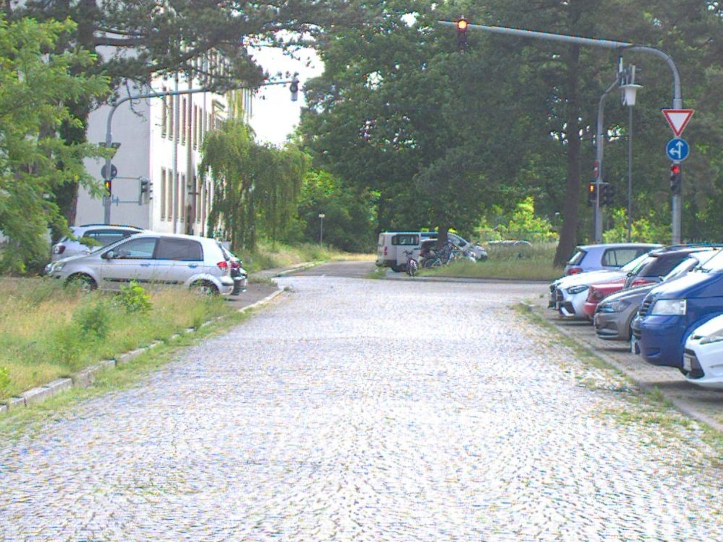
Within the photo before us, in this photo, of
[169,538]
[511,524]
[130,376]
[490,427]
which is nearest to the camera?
[169,538]

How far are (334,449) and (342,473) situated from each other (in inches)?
68.1

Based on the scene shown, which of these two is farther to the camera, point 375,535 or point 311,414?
point 311,414

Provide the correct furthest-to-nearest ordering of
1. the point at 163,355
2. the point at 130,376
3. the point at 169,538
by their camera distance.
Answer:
1. the point at 163,355
2. the point at 130,376
3. the point at 169,538

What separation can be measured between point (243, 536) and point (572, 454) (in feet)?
18.7

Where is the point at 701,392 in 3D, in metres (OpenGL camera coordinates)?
(3.76, -1.33, -27.23)

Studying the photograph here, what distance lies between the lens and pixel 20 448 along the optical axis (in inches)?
735

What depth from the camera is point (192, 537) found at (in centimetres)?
1279

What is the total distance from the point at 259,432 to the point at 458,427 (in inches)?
68.9

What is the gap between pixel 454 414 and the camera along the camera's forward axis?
876 inches

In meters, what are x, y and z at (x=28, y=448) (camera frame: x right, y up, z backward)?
(-2.50, -1.33, -18.59)

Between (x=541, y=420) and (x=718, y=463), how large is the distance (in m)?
3.33

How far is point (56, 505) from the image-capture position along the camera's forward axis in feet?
47.0

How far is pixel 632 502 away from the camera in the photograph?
48.9 ft

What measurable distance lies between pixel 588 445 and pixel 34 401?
5.88m

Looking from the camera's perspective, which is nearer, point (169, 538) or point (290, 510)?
point (169, 538)

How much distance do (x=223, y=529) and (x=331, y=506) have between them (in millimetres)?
1397

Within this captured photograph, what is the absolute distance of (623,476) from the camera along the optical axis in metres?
16.6

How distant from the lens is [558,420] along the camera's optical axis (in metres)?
22.0

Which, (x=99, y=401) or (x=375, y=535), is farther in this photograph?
(x=99, y=401)

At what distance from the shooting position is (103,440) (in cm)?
1917

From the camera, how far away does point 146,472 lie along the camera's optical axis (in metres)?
16.3

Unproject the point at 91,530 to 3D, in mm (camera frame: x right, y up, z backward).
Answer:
(-1437, -1367, -13150)
